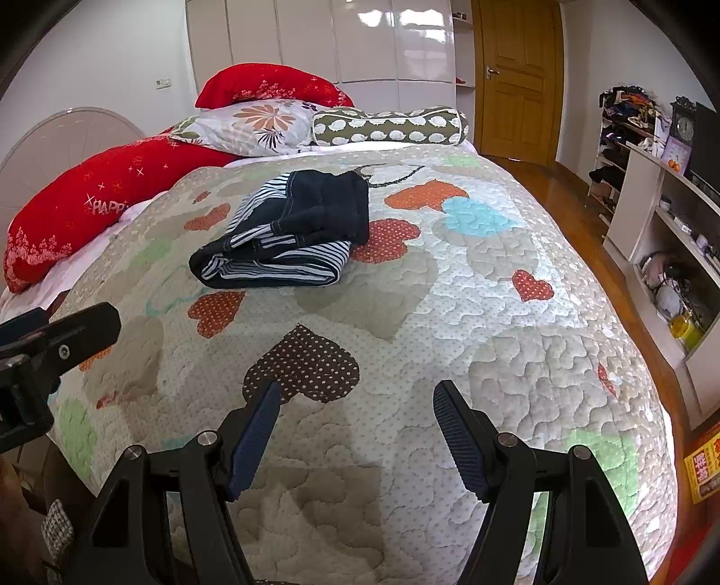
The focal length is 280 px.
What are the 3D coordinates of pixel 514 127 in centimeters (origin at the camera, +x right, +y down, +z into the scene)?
(155.9, -178.7, 193.3)

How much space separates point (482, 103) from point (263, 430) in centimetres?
292.0

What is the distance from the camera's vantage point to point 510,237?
0.27m

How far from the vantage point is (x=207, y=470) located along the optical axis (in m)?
0.06

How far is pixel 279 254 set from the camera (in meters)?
0.23

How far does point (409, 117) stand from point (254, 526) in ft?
2.59

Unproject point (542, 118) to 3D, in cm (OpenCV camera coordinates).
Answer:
(186.3, -190.2, 176.4)

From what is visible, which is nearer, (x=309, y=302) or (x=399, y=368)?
(x=399, y=368)

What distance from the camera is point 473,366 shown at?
168 millimetres

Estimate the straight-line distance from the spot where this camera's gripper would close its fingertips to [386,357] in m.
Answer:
0.06

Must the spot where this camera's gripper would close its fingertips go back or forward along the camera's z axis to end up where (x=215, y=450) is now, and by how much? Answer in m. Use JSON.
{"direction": "back", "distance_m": 0.063}

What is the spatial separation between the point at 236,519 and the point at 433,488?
0.359 feet

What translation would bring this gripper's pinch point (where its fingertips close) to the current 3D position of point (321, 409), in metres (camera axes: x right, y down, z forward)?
(-0.021, 0.022, 0.027)

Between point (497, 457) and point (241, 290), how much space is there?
24.5 cm

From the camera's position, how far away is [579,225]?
1284 mm

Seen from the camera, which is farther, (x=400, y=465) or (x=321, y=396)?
(x=321, y=396)

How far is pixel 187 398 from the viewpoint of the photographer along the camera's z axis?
16.8cm

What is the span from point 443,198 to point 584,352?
25.5 centimetres

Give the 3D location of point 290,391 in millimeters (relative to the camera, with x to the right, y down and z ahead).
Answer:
(-41, 51, 167)

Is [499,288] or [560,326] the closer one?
[560,326]

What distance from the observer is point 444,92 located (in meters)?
1.46

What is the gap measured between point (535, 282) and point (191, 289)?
346mm

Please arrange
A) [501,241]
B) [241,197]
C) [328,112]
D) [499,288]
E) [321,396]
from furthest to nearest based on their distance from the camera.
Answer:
1. [328,112]
2. [241,197]
3. [501,241]
4. [499,288]
5. [321,396]

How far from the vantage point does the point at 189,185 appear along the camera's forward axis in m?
0.55

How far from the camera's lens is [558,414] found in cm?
13.4

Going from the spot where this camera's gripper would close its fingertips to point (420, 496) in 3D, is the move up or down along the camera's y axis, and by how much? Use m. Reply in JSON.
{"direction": "down", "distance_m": 0.058}

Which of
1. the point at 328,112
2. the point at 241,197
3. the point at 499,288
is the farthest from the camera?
the point at 328,112
